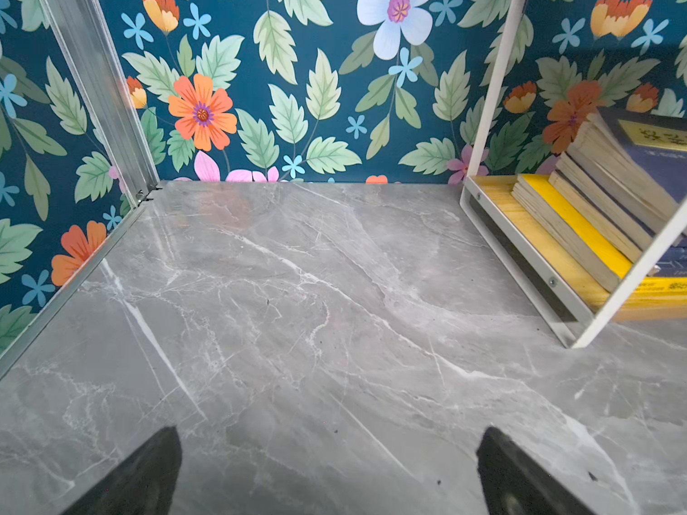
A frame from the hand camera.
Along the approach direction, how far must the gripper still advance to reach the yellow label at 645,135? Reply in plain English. The yellow label at 645,135: 20.2 cm.
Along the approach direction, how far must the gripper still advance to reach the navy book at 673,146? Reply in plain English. The navy book at 673,146: 19.2 cm.
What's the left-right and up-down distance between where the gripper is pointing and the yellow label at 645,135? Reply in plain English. You'd go 25.9 cm right and 7.0 cm up.
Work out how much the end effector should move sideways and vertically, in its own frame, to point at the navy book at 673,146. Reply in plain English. You'd move 27.5 cm right and 6.3 cm up.
